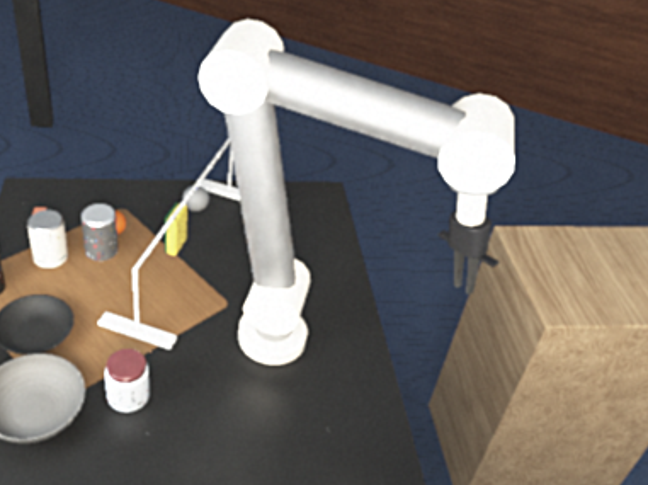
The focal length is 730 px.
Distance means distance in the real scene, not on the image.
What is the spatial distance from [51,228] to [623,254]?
1.439 m

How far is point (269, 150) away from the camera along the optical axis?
117.3cm

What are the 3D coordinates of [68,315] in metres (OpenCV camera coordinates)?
(-0.513, 0.148, 1.429)

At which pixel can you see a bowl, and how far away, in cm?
[33,324], 142.6 cm

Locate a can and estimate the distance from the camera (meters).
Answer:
(48, 239), 1.495 meters

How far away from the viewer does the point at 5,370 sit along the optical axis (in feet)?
4.253

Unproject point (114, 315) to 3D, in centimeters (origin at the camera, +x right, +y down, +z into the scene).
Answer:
(-42.8, 15.0, 146.3)

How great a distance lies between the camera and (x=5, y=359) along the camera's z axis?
1.358m

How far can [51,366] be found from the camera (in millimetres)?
1328

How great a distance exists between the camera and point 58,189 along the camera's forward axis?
5.761 ft

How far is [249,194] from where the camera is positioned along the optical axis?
4.003 ft

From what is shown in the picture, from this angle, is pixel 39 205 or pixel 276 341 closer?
pixel 276 341

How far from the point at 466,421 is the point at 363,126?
1.364m

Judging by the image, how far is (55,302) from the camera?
144.9cm

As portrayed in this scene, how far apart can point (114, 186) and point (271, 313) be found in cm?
66.4

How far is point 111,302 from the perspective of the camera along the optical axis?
150.5 cm

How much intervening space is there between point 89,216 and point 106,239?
6.1 cm
